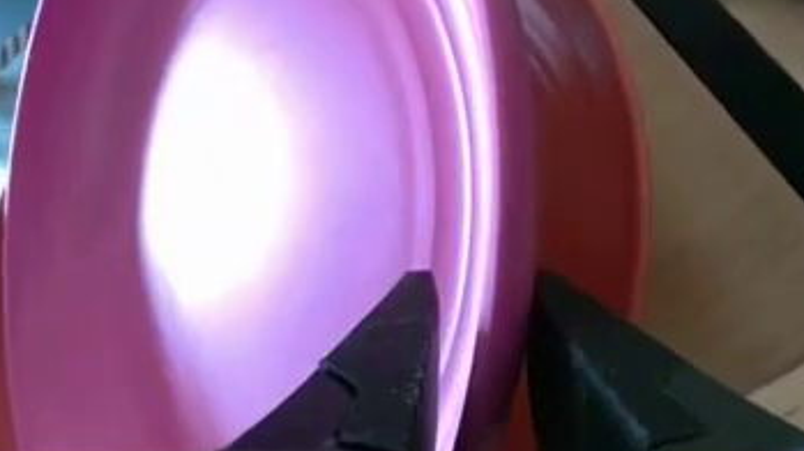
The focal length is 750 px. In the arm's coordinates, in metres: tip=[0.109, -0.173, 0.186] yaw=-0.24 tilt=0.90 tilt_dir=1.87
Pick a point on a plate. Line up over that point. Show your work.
Plate: pixel (272, 143)
Going straight down, the gripper lands at: (750, 404)
Gap right in the image ≈ -0.069 m
Gap up in the image ≈ 0.052 m
Image right, in the arm's axes = (cos(yaw), sin(yaw)) = (cos(-0.24), sin(-0.24)) = (0.971, -0.238)
Image up, in the arm's axes = (-sin(yaw), cos(yaw)) = (0.238, 0.971)
Move = gap right × image right + gap up × image up = -0.069 × (0.971, -0.238) + 0.052 × (0.238, 0.971) = (-0.055, 0.067) m
Goal = tip + move = (0.109, -0.173) + (-0.055, 0.067) = (0.054, -0.106) m
Length of the move = √((-0.055)² + 0.067²) = 0.087 m
Already lined up (within 0.02 m)? 0.087 ≥ 0.02, so no
